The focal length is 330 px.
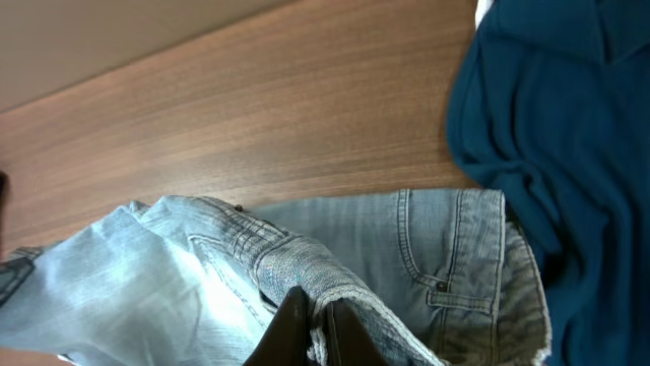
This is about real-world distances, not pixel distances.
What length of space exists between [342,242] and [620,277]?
0.736 feet

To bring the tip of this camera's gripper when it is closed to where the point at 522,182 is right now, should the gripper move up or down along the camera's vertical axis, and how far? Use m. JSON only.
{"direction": "up", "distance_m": 0.034}

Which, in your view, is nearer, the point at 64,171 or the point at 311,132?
the point at 311,132

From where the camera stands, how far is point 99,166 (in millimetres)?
505

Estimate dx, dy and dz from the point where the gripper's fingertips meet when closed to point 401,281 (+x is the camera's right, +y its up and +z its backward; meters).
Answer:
(0.076, -0.059, -0.218)

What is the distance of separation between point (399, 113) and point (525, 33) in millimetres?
130

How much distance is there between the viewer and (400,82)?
35.4 centimetres

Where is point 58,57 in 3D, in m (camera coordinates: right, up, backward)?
(-0.394, 0.186, -0.488)

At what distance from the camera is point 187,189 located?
43.6cm

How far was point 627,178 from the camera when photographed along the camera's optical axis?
9.80 inches

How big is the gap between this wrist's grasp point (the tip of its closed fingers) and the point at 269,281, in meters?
0.044

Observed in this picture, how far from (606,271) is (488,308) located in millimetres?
92

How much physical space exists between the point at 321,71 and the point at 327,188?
141 millimetres

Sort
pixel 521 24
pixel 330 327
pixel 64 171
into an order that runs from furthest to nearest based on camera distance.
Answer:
pixel 64 171
pixel 521 24
pixel 330 327

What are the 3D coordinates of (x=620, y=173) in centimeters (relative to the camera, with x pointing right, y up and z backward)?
(23.0, 0.7, -25.1)

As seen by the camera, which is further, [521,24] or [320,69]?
[320,69]

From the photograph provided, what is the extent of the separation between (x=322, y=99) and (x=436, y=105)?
12.7 centimetres

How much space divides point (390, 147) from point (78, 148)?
501 millimetres

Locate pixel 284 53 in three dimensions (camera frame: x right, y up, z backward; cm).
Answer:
(-4.6, 16.2, -41.3)

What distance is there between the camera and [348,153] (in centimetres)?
36.4

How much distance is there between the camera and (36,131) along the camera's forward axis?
579mm

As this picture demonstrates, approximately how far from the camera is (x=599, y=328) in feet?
0.809

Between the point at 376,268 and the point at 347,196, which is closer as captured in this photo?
the point at 376,268

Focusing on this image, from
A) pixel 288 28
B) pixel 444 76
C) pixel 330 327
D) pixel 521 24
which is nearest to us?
pixel 330 327

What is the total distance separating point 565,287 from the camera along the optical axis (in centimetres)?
25.1

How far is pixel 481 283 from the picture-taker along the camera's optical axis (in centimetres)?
28.9

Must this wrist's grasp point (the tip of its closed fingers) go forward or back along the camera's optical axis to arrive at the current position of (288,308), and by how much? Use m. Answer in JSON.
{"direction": "back", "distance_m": 0.018}
